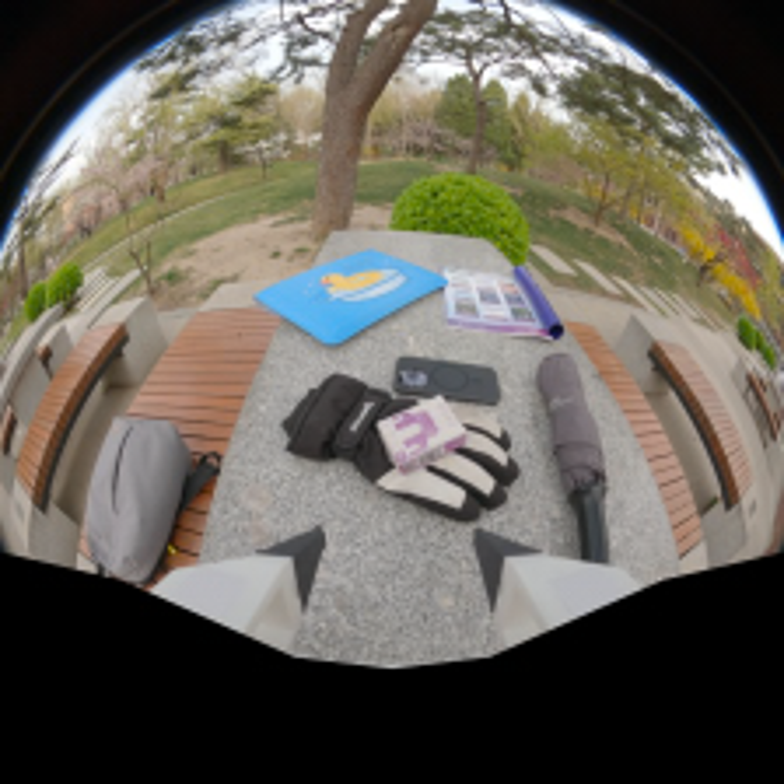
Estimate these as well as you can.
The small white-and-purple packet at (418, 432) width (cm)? roughly 7 centimetres
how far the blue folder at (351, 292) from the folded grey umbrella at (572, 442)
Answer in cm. roughly 45 centimetres
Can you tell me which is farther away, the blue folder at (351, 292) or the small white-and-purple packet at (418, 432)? the blue folder
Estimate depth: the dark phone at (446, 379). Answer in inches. roughly 16 inches
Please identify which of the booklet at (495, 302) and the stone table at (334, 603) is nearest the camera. the stone table
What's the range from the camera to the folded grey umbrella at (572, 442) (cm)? roughly 30 centimetres
